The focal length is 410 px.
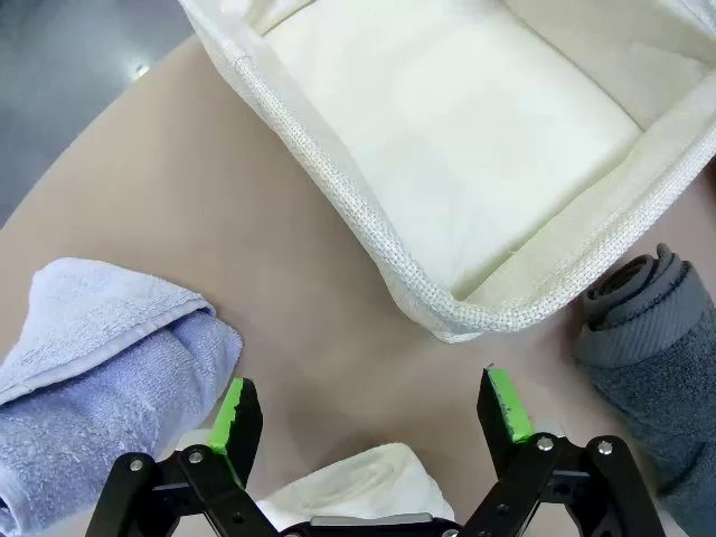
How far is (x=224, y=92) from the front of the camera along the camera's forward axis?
11.00 inches

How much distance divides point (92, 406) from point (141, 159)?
0.221 metres

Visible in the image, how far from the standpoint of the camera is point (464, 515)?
0.223 m

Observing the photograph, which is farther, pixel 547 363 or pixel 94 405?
pixel 547 363

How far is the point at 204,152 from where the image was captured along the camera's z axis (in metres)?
0.276

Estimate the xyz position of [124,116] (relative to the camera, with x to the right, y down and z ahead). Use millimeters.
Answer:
(-201, -135, 294)

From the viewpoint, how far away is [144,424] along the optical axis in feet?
0.502

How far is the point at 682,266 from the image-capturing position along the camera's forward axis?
0.535 feet

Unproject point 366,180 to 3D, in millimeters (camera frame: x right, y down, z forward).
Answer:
(7, -58, 250)

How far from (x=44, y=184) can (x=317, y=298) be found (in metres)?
0.302

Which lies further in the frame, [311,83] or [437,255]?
[311,83]

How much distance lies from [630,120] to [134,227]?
1.234 feet

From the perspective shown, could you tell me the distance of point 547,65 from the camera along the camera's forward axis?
0.240 metres

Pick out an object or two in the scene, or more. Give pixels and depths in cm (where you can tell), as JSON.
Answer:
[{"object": "soft lavender-blue towel", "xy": [101, 369], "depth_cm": 14.9}, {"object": "fluffy white terry roll", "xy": [361, 479]}]

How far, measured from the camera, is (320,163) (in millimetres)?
118

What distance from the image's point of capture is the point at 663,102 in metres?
0.189

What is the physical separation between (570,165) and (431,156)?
92mm
